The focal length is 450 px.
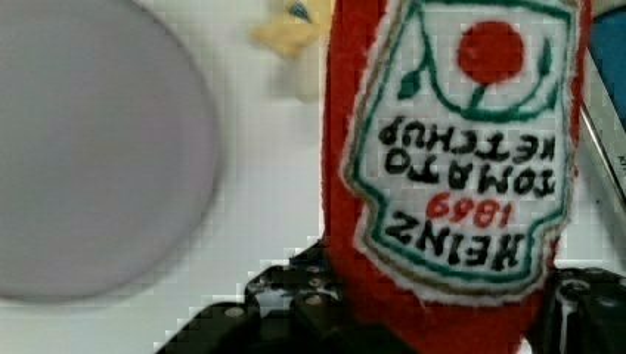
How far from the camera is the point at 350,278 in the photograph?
0.408 ft

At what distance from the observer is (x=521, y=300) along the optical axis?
0.122 meters
